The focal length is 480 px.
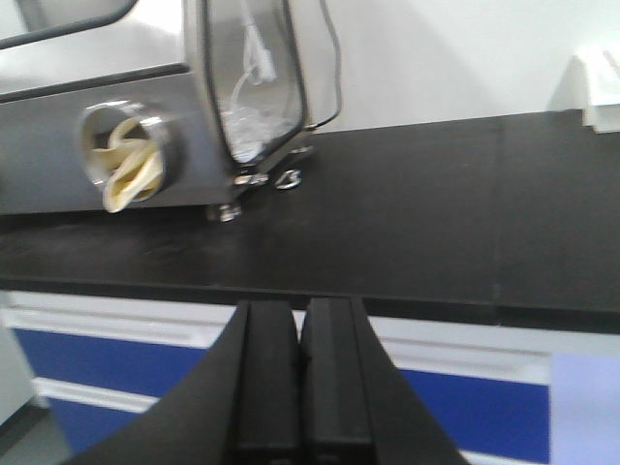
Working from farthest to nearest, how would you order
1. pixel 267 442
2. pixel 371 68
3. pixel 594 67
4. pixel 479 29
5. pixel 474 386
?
pixel 371 68 → pixel 479 29 → pixel 594 67 → pixel 474 386 → pixel 267 442

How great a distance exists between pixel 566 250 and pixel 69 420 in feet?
2.611

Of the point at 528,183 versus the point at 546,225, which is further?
the point at 528,183

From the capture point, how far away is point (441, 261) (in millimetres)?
512

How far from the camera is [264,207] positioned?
0.769 m

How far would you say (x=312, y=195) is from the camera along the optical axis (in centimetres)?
78.5

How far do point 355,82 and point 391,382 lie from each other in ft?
3.612

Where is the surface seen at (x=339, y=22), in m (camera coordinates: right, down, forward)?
(0.092, -0.426, 1.089)

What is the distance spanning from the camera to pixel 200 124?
0.680m

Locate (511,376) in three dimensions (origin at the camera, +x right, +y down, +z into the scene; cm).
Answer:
(20.7, 16.2, 47.0)

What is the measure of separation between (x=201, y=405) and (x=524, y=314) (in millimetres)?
408

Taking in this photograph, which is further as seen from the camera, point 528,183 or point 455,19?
point 455,19

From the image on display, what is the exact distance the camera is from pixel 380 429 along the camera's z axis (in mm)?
73

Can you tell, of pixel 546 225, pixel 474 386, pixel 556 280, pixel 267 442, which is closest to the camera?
pixel 267 442

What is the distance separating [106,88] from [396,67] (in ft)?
2.147

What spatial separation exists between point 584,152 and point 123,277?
0.693 meters

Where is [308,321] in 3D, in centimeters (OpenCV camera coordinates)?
(0.2, 2.6, 11.0)

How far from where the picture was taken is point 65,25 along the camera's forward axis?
0.688 meters

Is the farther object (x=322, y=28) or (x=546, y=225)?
(x=322, y=28)

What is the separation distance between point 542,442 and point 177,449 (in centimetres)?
53.3

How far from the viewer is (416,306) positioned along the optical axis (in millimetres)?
458

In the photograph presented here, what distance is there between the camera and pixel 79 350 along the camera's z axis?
0.714m

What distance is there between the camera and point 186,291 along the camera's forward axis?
1.856 ft
